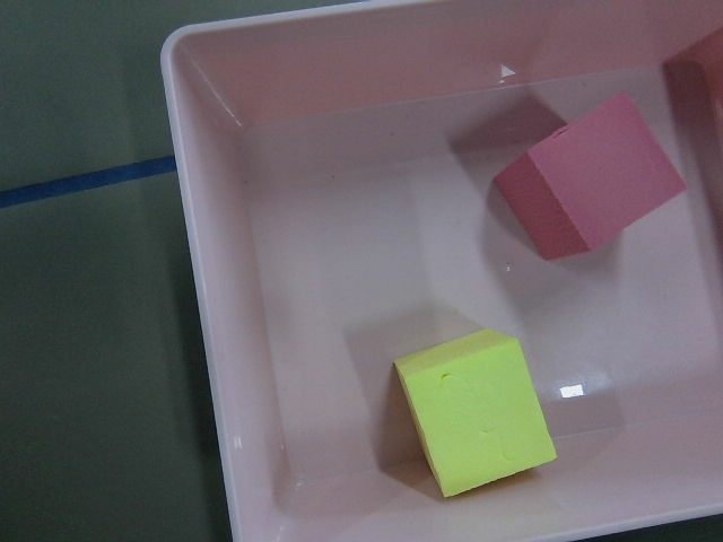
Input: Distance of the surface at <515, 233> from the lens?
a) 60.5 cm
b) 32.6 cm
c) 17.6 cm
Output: b
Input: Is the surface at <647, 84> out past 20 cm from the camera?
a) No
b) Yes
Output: b
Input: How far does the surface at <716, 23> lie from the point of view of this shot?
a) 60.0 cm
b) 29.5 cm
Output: b
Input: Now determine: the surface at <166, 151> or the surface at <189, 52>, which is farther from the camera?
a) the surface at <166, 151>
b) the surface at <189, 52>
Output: a
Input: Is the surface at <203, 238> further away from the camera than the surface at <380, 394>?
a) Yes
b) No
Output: b
